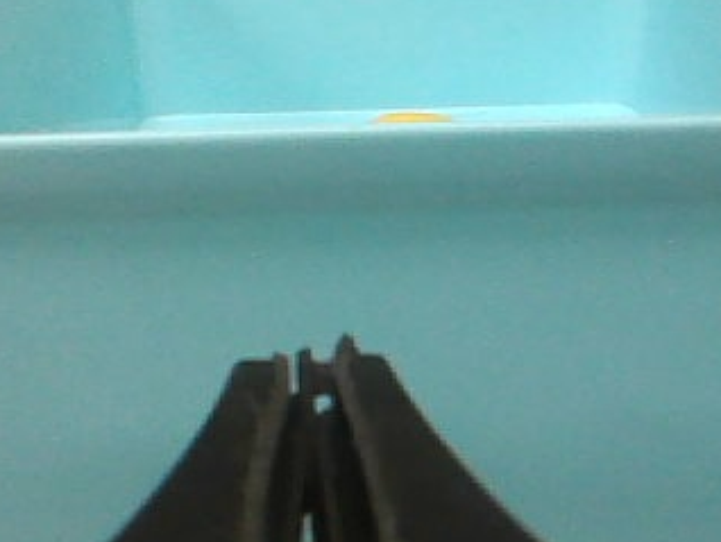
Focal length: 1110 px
Say the depth of pixel 481,23. Answer: 479 mm
Estimate, in the real 3D scene, the distance from pixel 631,252 to pixel 150,357. Answer: 86 mm
What's the range from the camera to pixel 527,370? Answer: 203 mm
Depth estimate for pixel 633,343, please. Answer: 200 mm
distance pixel 663,173 and pixel 527,370 Answer: 43 mm
Measure pixel 481,23 to pixel 543,202, straight line. Answer: 310 mm
What's the camera's distance to pixel 631,252? Answer: 191 mm
I want to know how far pixel 150,357 is from the camera. Answer: 199 mm
